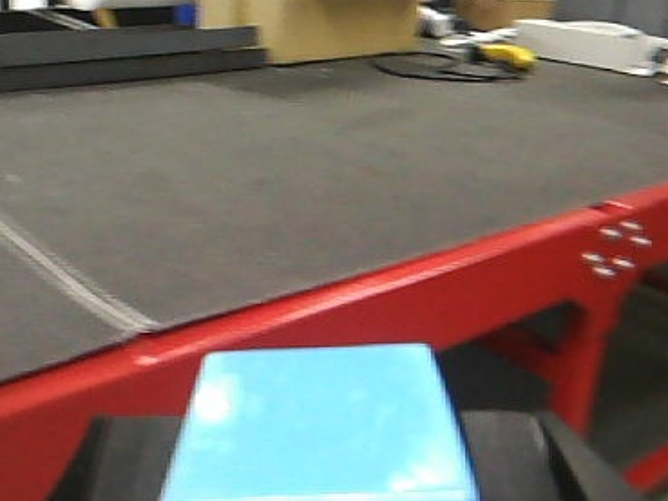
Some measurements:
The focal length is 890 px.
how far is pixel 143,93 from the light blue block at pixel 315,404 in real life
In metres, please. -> That's roughly 1.372 metres.
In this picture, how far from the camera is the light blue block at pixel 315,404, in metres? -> It's roughly 0.103 metres from the lens.
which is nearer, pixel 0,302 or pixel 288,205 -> Pretty sure it's pixel 0,302.
